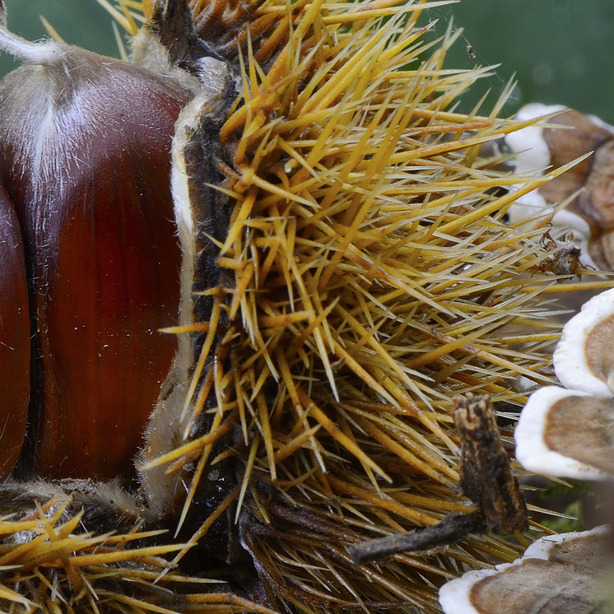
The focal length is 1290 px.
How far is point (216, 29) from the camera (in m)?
0.108
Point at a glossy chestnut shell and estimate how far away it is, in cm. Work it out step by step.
Pixel: (93, 247)
Edge pixels: (81, 51), (104, 474)
Apparent size = sqrt((104 - 81)^2 + (474 - 51)^2) = 424 px
Actual size: about 3.3 cm
Distance from the camera = focal length * actual size / apparent size = 1290 * 3.3 / 424 = 10.0 cm
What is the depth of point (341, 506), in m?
0.101
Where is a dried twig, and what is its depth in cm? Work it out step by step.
Pixel: (473, 483)
Edge pixels: (369, 562), (502, 444)
Apparent size = sqrt((502 - 369)^2 + (562 - 444)^2) = 178 px
Actual size: about 1.2 cm
Distance from the camera = focal length * actual size / apparent size = 1290 * 1.2 / 178 = 8.7 cm
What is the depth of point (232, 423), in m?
0.099
